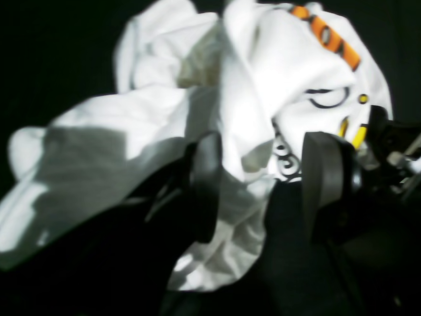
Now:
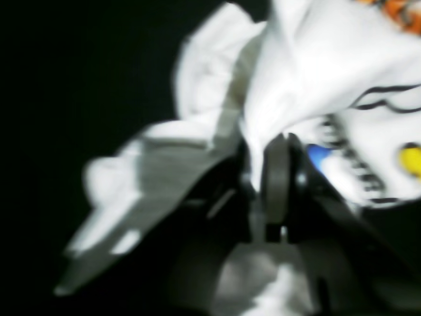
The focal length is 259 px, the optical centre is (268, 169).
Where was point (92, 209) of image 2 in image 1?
[14, 182]
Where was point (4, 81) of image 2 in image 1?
out of view
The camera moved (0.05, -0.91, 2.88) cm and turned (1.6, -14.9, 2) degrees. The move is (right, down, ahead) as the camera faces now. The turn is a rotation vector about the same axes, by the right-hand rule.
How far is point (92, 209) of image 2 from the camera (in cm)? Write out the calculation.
Match in image 1: (14, 182)
Lens distortion: too large to triangulate
Depth by eye ≈ 17.4 cm
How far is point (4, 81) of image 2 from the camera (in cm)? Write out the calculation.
Match in image 1: out of view, so can't triangulate
Depth by eye ≈ 18.9 cm
